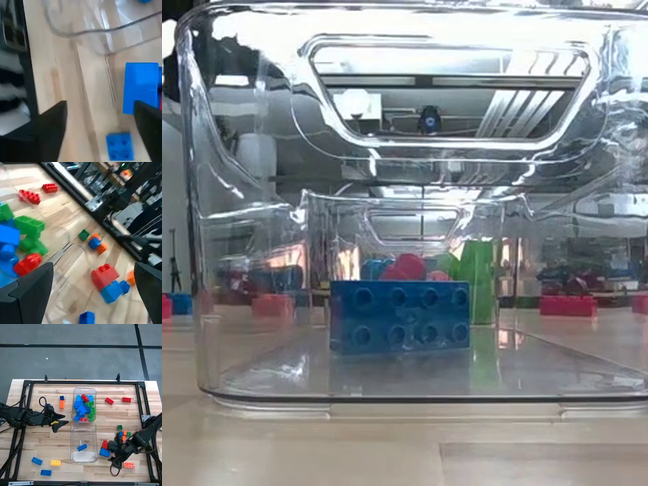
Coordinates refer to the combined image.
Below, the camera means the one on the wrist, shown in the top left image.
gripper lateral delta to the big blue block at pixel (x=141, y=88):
right: 5.3 cm
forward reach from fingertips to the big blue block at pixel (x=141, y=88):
6.6 cm
